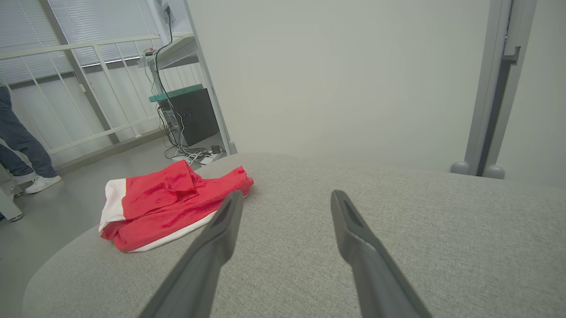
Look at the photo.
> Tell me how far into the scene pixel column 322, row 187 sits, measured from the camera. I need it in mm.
330 mm.
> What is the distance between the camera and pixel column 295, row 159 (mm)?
470 mm.
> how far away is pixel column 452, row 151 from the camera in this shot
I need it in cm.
56.8 cm.
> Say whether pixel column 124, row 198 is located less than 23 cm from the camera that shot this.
No.
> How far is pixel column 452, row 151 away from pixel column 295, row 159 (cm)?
43.3 cm.
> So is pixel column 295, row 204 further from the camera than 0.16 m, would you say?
Yes.
